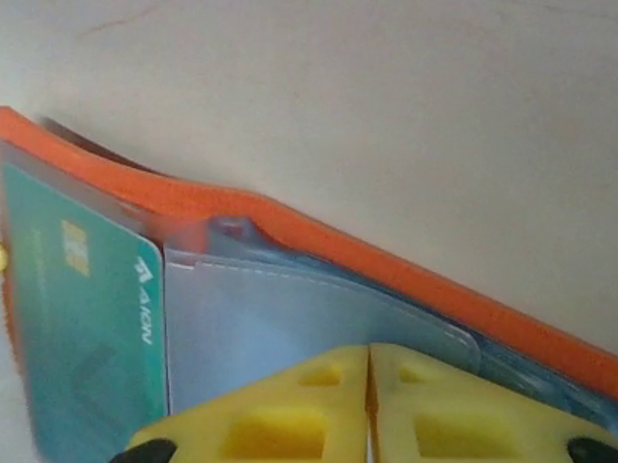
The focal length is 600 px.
The teal credit card at (87, 304) is positioned to the gripper's left.
The along-axis distance from the fingertips to the teal credit card at (87, 304) works out to 0.030 m.
